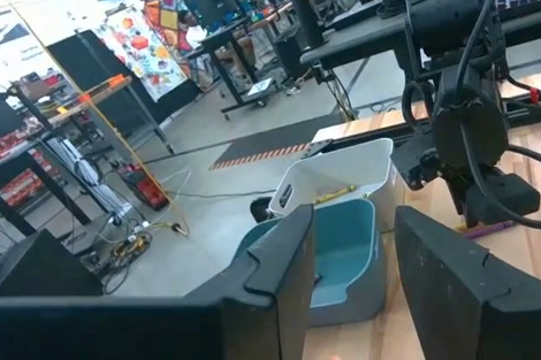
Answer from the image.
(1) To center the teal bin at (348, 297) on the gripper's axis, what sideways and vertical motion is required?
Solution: right 17 millimetres and down 219 millimetres
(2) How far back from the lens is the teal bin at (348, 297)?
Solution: 394 millimetres
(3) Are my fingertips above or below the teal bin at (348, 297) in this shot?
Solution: above
